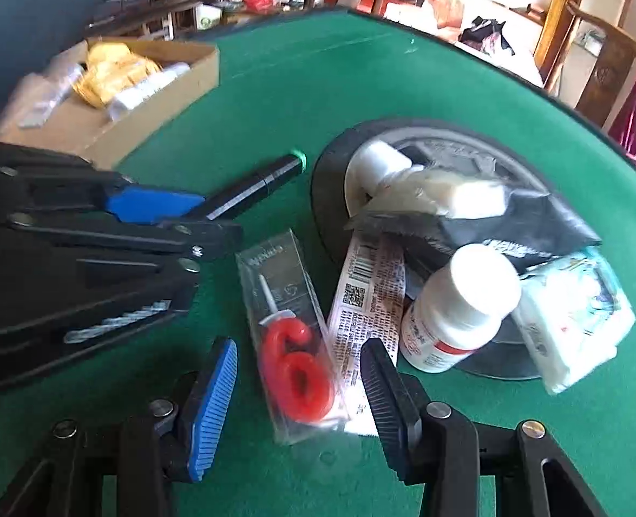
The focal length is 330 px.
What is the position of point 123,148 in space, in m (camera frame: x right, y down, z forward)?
(-0.135, -0.078, 0.196)

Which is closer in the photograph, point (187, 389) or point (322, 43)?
point (187, 389)

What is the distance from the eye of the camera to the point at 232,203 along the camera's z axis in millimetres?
171

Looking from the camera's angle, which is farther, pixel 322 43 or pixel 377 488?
pixel 322 43

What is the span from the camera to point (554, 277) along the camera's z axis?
0.126 meters

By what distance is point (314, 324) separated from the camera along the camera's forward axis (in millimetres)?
135

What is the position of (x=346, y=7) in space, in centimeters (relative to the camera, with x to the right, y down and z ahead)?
(6.9, -51.9, 54.6)

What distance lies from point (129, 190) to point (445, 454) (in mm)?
153

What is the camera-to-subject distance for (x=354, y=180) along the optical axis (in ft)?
0.685

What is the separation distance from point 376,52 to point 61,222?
436mm

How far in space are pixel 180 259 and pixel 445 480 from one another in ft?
0.325

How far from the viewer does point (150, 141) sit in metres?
0.220

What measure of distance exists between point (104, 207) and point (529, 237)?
0.190 meters

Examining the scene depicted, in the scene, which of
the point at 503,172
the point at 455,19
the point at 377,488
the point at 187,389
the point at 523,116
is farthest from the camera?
the point at 455,19

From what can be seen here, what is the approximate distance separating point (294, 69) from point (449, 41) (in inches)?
14.34

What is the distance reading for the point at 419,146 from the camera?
0.796 feet

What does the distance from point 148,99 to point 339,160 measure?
5.64 inches

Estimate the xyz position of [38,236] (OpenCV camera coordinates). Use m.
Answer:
(-0.076, -0.006, 0.067)

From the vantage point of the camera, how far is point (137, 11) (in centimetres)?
106.9

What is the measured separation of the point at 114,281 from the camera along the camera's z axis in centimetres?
7.6

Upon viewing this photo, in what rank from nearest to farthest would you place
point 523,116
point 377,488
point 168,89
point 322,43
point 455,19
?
point 377,488 → point 168,89 → point 523,116 → point 322,43 → point 455,19

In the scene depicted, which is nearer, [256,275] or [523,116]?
[256,275]

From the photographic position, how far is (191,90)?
0.240 metres
